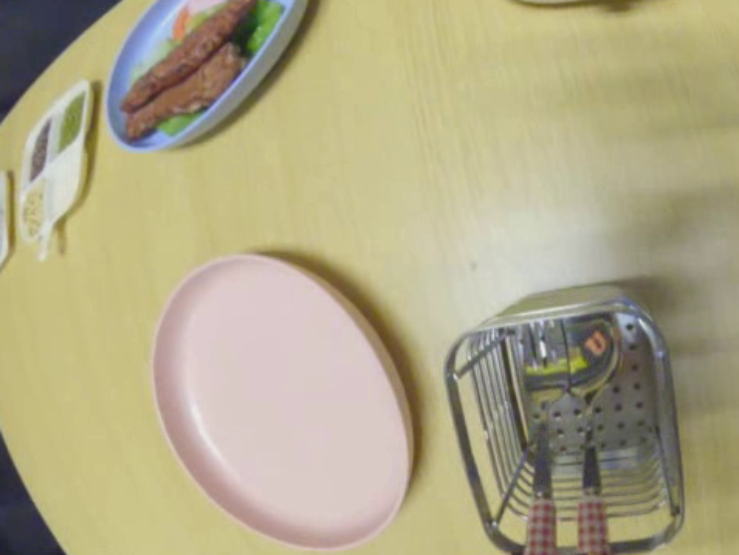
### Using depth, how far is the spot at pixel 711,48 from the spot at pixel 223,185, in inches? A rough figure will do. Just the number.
13

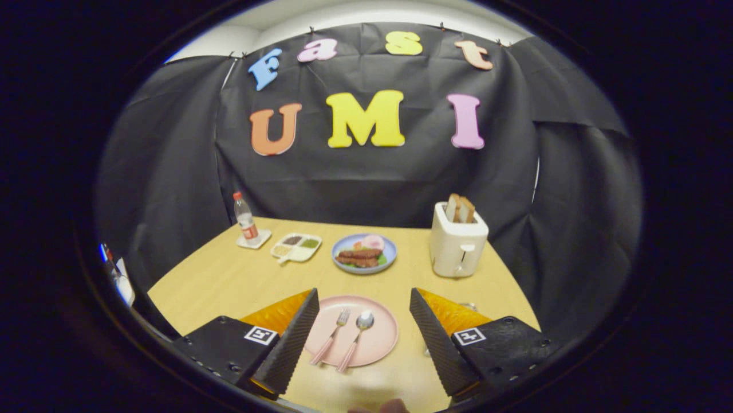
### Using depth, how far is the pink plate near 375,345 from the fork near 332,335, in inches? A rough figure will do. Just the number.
3

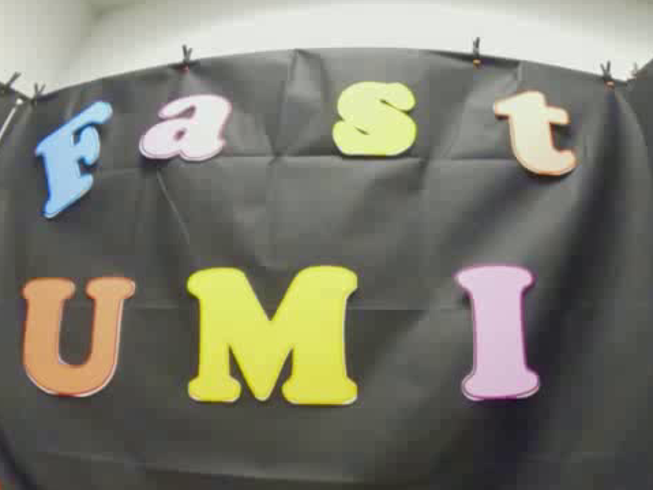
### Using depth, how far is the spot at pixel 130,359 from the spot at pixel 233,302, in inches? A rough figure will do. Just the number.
10

